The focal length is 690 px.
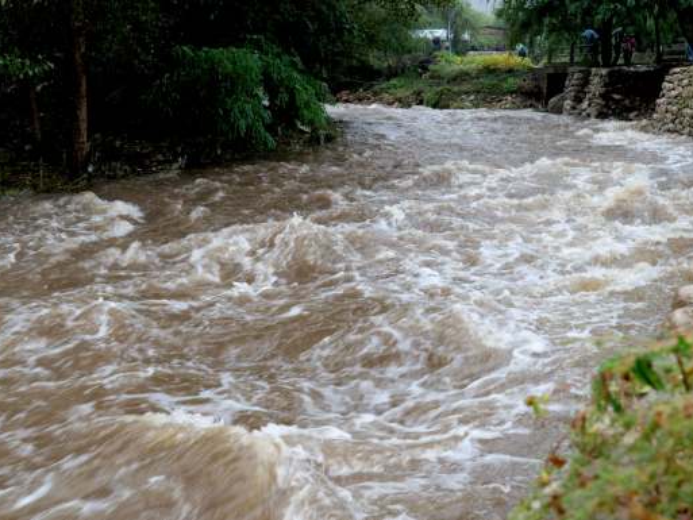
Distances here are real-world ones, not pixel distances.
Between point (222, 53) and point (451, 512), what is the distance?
946cm

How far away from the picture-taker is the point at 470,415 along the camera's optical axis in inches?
129

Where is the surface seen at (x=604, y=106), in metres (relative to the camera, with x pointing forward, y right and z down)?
(17.64, 6.49, -3.88)

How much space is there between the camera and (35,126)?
11522 mm

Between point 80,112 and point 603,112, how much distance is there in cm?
1286

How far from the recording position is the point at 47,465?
117 inches

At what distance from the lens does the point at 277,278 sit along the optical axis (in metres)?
5.70

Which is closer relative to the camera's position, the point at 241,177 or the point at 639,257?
the point at 639,257

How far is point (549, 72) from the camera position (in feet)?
71.7

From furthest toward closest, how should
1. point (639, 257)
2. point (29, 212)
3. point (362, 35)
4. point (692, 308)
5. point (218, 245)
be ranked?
point (362, 35), point (29, 212), point (218, 245), point (639, 257), point (692, 308)

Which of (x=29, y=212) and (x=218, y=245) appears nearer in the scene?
(x=218, y=245)

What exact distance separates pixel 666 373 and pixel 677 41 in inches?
1174

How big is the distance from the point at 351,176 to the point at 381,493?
25.9 ft

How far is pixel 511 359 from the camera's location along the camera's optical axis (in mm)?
3823

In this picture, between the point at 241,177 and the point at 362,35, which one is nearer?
the point at 241,177

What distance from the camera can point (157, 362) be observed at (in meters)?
4.09

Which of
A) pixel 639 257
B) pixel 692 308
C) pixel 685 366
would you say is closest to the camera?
pixel 685 366

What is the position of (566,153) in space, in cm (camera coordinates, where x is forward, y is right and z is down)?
(1167, 367, -178)

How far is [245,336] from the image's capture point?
14.6 ft

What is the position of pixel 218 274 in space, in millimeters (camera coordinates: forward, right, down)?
(5863, -1100, 128)

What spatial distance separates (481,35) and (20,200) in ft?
163

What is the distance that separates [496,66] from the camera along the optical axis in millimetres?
27544

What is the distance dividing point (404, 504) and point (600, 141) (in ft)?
38.8
